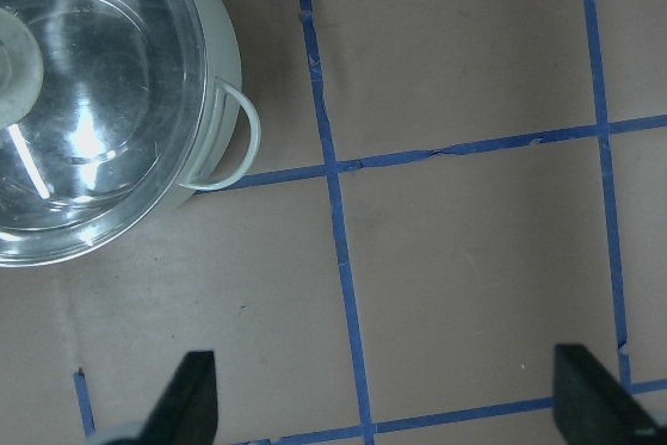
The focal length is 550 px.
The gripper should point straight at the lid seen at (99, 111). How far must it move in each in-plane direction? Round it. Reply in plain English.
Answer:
Jog 8 in left and 3 in up.
